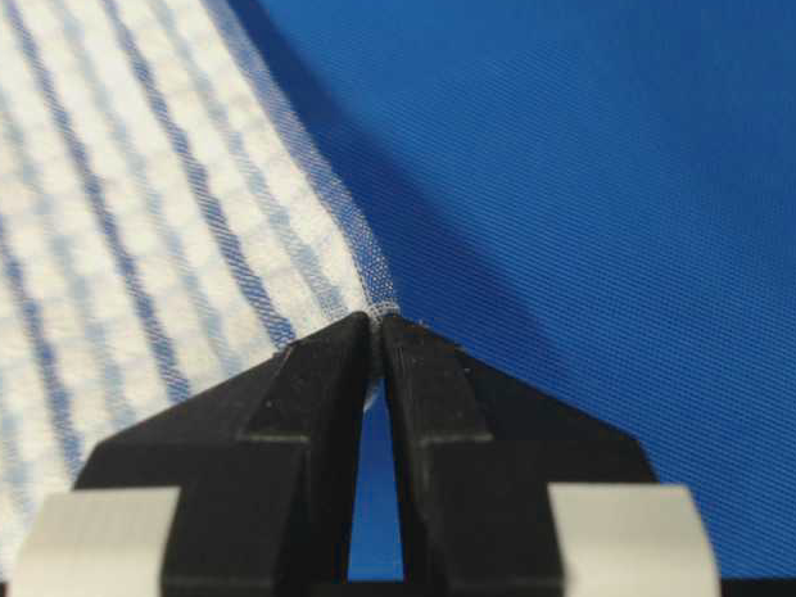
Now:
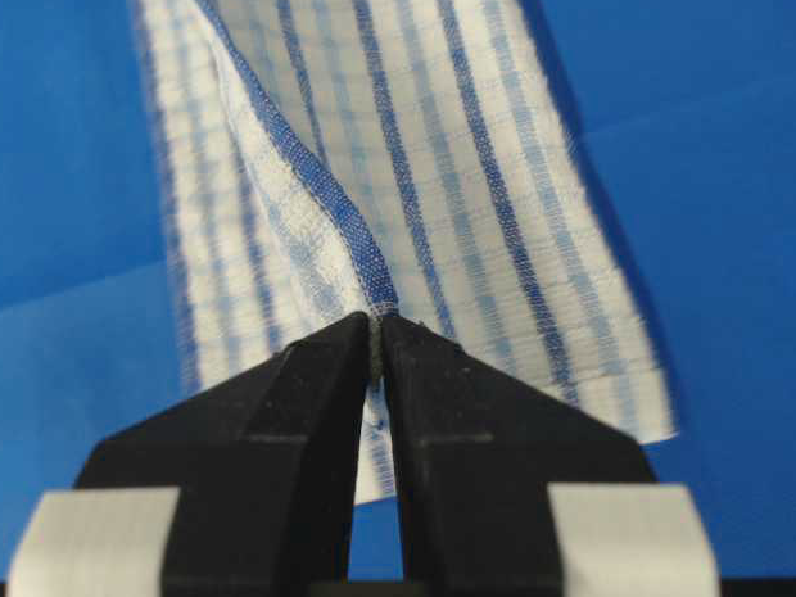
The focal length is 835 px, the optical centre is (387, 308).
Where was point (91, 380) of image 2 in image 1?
out of view
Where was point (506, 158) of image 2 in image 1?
out of view
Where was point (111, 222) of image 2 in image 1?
out of view
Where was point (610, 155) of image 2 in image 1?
out of view
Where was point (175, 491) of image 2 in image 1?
on the gripper
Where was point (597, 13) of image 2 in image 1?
out of view
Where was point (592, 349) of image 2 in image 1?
out of view
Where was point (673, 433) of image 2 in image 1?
out of view
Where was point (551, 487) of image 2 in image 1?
on the gripper
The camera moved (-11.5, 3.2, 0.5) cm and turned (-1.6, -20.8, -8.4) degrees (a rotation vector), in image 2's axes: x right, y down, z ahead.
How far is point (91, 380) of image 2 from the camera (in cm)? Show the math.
Match in image 1: out of view, so can't triangulate
Depth ≈ 26.5 cm
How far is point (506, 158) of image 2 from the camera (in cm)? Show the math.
Match in image 1: out of view, so can't triangulate
Depth ≈ 25.0 cm
